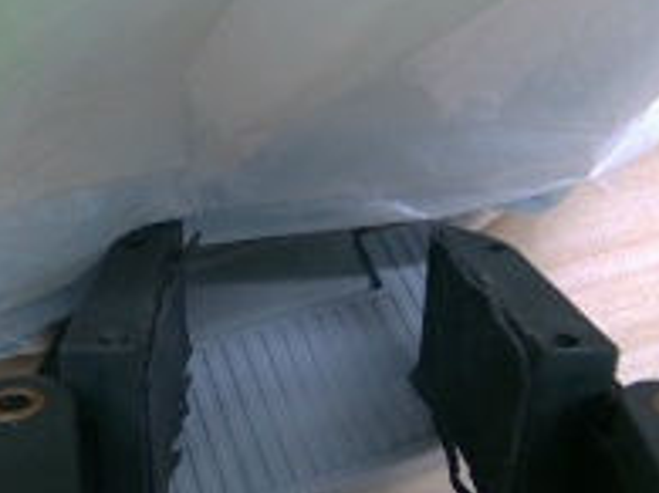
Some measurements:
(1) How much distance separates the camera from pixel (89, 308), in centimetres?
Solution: 7.6 cm.
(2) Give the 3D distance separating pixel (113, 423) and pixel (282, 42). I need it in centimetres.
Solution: 4.3 cm.
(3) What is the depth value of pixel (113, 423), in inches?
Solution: 2.8 in.
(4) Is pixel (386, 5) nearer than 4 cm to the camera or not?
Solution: No.
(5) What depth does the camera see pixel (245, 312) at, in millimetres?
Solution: 113 mm.
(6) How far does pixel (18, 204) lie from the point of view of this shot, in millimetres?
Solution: 85 mm.
